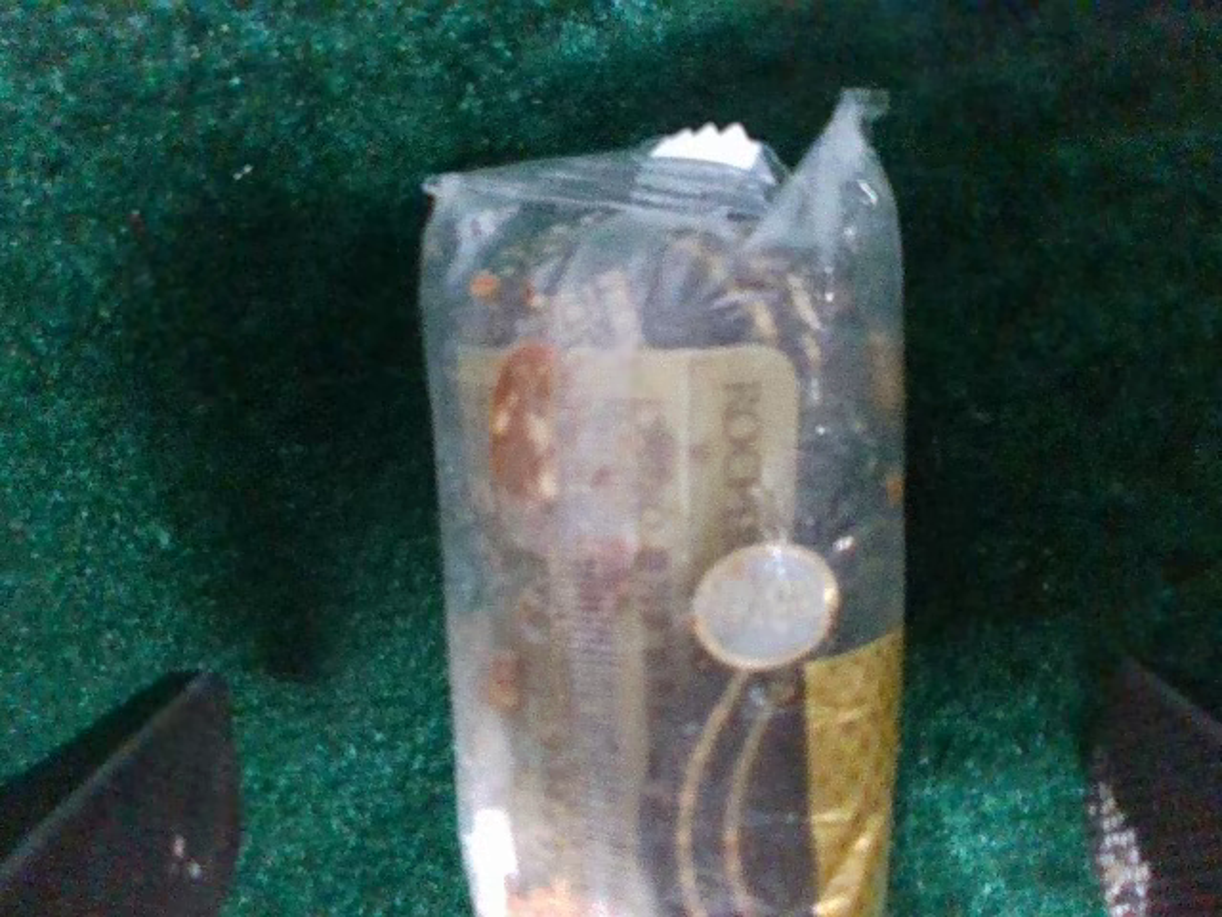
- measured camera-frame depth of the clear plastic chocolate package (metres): 0.099
